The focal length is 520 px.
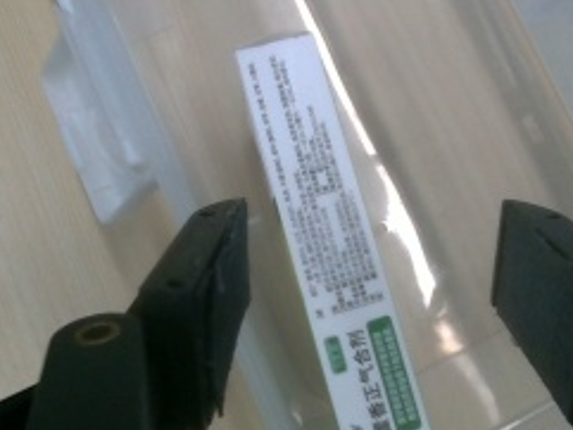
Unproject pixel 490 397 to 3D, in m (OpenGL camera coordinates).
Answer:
(0.102, -0.092, -0.253)

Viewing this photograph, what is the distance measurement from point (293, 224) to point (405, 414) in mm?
67

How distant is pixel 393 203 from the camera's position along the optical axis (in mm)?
262

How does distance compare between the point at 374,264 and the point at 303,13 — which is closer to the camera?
the point at 374,264

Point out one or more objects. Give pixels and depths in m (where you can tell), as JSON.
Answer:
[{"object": "carton", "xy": [326, 262], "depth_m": 0.160}, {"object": "clear plastic bin", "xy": [179, 191]}]

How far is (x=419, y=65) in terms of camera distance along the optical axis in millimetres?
268

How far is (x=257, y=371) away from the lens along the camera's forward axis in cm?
16.0

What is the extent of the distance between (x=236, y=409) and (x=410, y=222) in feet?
0.413

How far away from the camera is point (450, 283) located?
0.846 ft

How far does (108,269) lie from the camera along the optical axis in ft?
0.855

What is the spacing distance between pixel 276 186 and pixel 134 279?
0.414 feet

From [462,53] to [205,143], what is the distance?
0.144 meters

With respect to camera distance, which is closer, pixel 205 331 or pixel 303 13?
pixel 205 331

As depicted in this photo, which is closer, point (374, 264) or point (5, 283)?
point (374, 264)

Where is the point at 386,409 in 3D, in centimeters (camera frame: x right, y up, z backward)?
(3.1, -5.9, -15.6)

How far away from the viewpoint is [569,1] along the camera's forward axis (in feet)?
0.887

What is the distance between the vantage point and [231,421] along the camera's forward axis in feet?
0.833

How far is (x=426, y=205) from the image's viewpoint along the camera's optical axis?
26.1cm
